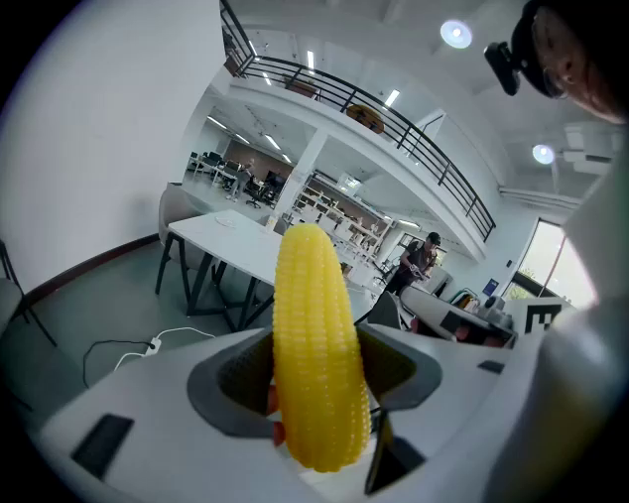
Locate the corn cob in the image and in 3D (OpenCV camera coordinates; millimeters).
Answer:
(316,345), at (2, 63, 90)

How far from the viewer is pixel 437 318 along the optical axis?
0.125m

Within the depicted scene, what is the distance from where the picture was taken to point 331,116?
217.7 cm

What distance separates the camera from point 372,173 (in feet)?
11.595

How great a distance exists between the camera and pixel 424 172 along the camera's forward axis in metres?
2.381

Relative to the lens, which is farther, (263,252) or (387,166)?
(387,166)

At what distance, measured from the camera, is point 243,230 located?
0.960 metres

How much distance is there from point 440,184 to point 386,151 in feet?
4.949

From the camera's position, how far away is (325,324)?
0.095 m

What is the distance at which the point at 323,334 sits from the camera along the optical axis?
9.3cm

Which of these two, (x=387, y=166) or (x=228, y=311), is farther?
(x=387, y=166)

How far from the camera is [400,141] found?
2403mm

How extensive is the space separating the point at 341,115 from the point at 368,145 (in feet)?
2.441

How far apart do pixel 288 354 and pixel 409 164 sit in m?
3.402

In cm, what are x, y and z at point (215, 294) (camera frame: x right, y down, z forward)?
(-92.3, 39.9, 122.6)

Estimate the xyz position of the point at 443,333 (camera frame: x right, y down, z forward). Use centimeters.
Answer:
(13.4, 8.5, 11.4)

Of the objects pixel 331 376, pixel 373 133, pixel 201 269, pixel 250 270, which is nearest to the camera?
pixel 331 376

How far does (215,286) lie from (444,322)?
5.411 ft
